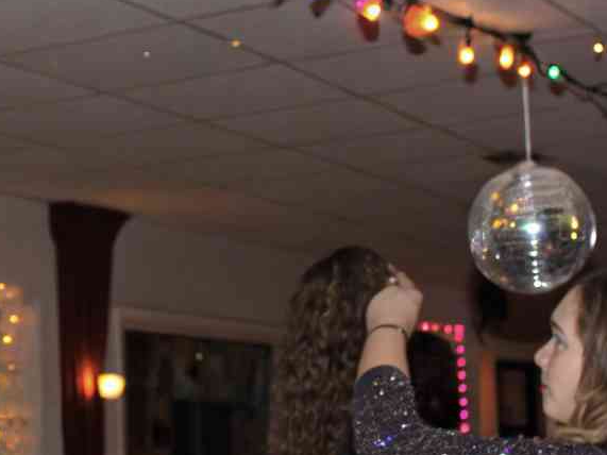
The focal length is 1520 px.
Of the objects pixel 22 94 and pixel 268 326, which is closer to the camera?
pixel 22 94

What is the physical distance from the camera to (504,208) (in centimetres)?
446

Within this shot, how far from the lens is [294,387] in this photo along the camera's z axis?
3.02 meters

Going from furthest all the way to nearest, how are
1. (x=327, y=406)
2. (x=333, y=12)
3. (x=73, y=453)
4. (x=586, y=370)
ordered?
(x=73, y=453)
(x=333, y=12)
(x=327, y=406)
(x=586, y=370)

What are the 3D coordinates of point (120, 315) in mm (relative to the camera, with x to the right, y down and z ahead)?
(-1013, 487, 8378)

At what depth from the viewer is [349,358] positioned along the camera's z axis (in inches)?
117

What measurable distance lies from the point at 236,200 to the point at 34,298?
118 cm

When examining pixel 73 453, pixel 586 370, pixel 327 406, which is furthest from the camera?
pixel 73 453

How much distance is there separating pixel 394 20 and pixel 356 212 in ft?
12.0

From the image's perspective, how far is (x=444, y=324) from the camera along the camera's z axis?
471 inches

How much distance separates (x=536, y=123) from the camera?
6346 mm

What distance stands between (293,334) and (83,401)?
5048mm

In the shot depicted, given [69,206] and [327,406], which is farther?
[69,206]

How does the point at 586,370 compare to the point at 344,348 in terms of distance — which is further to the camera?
the point at 344,348

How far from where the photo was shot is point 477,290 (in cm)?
1206

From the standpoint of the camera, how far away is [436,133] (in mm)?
6485

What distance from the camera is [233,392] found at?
9412mm

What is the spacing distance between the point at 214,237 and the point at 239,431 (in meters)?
1.23

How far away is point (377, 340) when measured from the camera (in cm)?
188

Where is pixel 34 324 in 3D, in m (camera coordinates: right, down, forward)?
(-1.39, 0.50, 7.78)

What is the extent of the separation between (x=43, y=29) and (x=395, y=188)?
333cm

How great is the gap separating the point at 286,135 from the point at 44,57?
5.14ft

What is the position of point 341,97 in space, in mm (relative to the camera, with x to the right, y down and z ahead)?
(143, -491, 5771)
